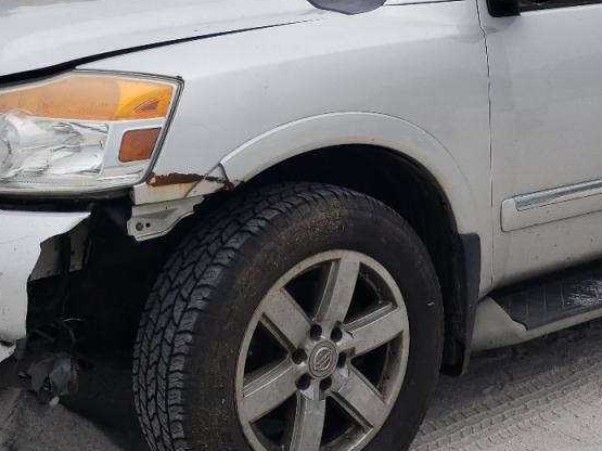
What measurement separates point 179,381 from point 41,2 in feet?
4.18

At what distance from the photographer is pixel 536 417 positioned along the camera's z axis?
3.47 metres

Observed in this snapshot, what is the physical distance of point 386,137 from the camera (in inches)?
111

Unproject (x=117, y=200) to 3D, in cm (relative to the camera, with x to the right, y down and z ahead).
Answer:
(-43, -6, 256)

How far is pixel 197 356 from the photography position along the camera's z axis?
2551 mm

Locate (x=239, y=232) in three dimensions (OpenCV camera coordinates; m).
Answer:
(-0.15, 0.01, 2.60)

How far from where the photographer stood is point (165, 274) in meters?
2.63

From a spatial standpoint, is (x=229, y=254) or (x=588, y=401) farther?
(x=588, y=401)

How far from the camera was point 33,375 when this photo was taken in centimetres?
251

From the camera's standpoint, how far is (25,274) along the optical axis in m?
2.39

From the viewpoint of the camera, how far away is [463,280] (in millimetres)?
3094

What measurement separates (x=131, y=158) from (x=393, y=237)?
75cm

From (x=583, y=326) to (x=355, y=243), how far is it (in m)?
1.81

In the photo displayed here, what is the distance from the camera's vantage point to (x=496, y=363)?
155 inches

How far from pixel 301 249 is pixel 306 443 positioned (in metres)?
0.52

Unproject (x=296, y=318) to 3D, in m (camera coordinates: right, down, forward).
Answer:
(-0.01, 0.23, 2.73)

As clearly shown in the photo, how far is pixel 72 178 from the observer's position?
2465mm

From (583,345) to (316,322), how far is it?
1.66 m

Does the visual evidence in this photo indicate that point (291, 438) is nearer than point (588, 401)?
Yes

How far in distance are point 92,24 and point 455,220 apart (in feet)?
3.67
